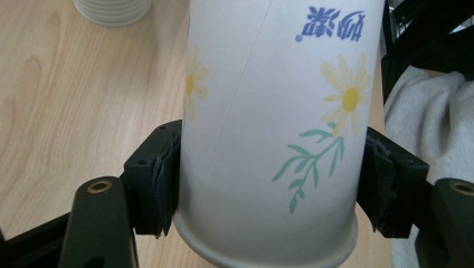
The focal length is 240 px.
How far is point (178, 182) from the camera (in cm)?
8.5
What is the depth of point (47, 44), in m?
0.215
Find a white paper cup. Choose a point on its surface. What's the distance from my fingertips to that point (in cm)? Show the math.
Where the fingertips would meet: pixel (259, 147), depth ≈ 11.2 cm
White paper cup: pixel (114, 13), depth ≈ 22.0 cm
Forward = object depth - fingertip depth = 22.0 - 11.2 = 10.8 cm
Right of the fingertips ≈ -12.2 cm
Down from the fingertips ≈ -11.6 cm
Total distance = √(forward² + right² + down²) = √(10.8² + (-12.2)² + (-11.6)²) = 20.0 cm
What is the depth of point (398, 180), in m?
0.069
